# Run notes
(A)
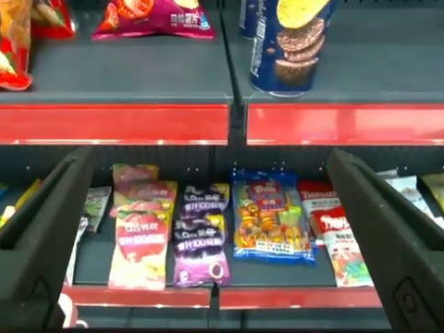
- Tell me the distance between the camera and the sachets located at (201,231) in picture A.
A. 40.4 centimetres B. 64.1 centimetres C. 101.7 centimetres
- B. 64.1 centimetres
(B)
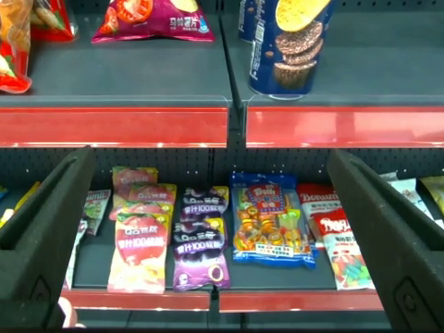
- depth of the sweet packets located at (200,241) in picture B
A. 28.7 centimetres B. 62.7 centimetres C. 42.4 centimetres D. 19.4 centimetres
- B. 62.7 centimetres
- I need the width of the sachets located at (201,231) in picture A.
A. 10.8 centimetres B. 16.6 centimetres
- A. 10.8 centimetres
